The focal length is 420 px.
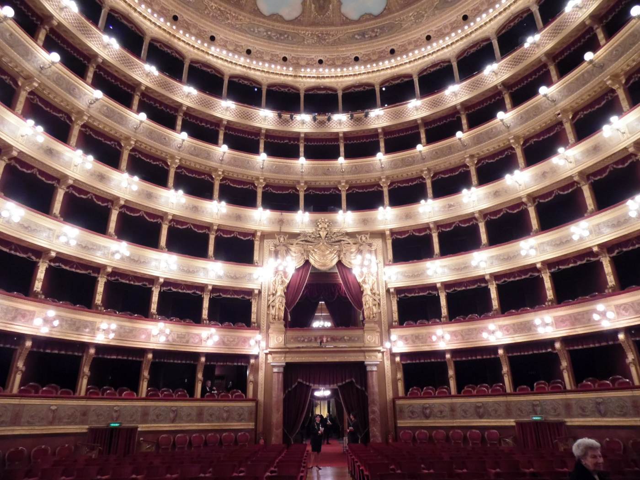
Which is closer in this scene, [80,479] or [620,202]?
[80,479]

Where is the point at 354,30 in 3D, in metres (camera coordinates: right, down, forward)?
(1.90, -11.37, 22.58)

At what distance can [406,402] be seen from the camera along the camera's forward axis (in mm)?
15836

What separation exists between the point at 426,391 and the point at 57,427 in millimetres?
12400

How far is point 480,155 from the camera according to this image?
59.9 feet

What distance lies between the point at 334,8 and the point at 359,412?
66.8 feet

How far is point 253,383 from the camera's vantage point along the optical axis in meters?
16.6

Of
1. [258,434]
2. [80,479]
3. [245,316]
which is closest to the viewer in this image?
[80,479]

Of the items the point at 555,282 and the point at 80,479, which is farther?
the point at 555,282

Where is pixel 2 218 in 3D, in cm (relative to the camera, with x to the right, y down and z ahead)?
(-924, -62, 1209)

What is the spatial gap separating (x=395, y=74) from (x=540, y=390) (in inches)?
630

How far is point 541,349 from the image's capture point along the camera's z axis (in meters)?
14.7

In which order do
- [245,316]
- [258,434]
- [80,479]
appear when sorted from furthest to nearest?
1. [245,316]
2. [258,434]
3. [80,479]

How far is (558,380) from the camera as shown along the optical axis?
1461 cm

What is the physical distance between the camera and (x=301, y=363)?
1656 centimetres

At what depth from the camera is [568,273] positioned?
1588cm

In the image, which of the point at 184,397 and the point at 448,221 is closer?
the point at 184,397

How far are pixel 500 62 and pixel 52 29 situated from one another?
1772 centimetres

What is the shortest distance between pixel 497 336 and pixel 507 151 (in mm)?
7843

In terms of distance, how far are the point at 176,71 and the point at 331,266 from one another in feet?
40.3

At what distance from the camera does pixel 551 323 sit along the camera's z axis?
1427 cm

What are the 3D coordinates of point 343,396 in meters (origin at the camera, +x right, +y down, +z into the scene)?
(0.94, 6.24, 16.58)

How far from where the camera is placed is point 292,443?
15.9 metres
